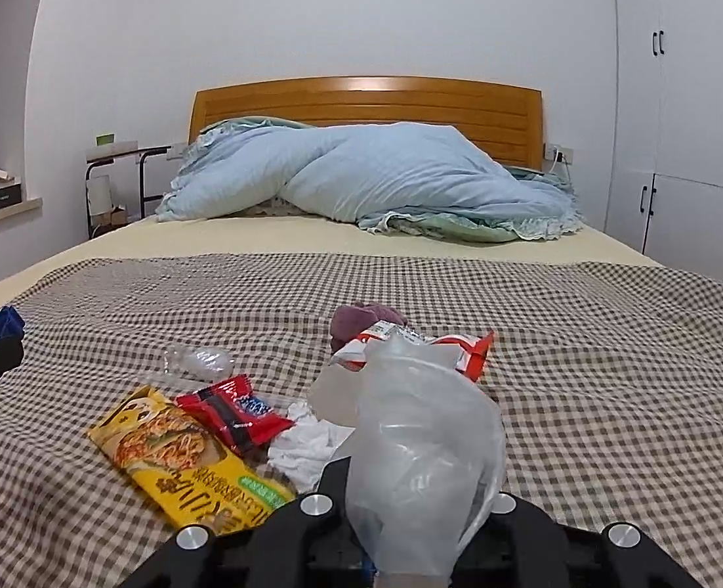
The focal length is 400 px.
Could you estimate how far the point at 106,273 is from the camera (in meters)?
0.741

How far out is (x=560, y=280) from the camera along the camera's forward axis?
65.5 cm

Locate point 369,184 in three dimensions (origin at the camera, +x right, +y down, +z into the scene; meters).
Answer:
(0.018, -0.293, 1.063)

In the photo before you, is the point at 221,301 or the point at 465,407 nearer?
the point at 465,407

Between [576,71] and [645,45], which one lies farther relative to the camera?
[576,71]

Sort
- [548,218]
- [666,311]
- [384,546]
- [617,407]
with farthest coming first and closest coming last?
1. [548,218]
2. [666,311]
3. [617,407]
4. [384,546]

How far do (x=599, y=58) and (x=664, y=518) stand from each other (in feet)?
7.236

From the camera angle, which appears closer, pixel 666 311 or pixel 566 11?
pixel 666 311

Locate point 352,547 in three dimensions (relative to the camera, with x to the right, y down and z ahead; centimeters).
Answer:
(-0.3, 4.9, 6.7)

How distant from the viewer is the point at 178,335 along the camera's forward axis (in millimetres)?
454

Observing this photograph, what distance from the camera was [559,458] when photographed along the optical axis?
0.256m

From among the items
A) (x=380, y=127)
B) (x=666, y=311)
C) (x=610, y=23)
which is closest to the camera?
(x=666, y=311)

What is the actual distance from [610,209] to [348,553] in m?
2.182

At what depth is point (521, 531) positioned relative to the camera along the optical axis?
0.064 meters

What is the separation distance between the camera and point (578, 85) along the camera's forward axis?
5.363 feet

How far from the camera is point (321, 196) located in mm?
1200

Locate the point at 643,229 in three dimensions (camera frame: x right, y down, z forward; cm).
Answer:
(122.8, -31.1, 145.2)

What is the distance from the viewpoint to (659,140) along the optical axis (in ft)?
4.204

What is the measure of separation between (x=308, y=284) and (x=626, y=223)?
1684mm

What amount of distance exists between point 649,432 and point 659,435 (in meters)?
0.010

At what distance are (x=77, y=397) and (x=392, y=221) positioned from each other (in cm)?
85.0

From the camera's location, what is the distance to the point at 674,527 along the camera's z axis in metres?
0.171

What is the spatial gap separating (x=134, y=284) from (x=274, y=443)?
0.548m
